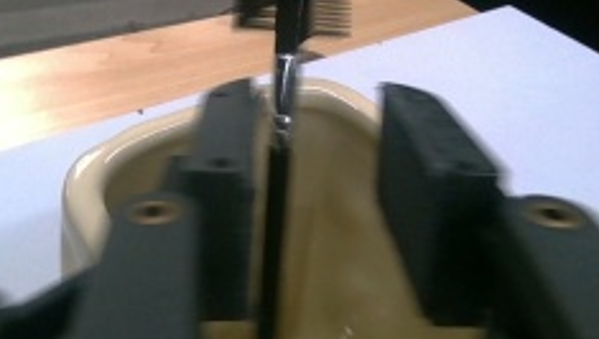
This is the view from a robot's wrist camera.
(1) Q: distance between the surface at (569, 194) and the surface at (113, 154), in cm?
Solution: 29.0
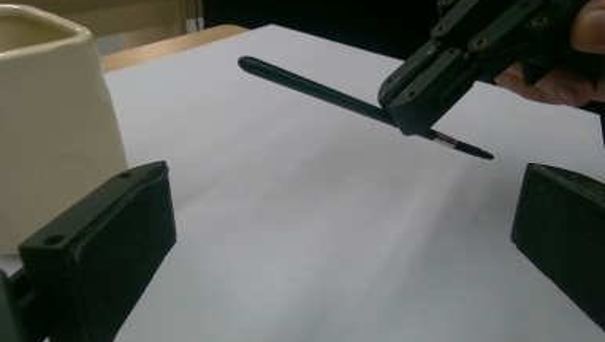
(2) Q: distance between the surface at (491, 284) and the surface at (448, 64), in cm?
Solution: 13.9
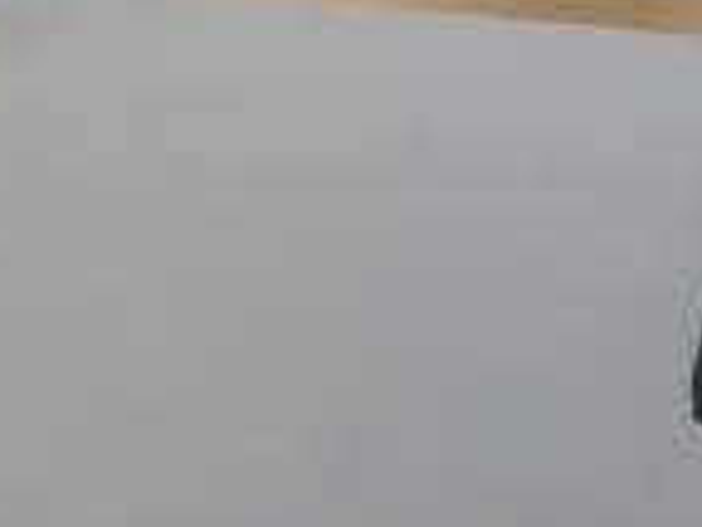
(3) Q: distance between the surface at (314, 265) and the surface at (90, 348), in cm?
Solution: 6.6
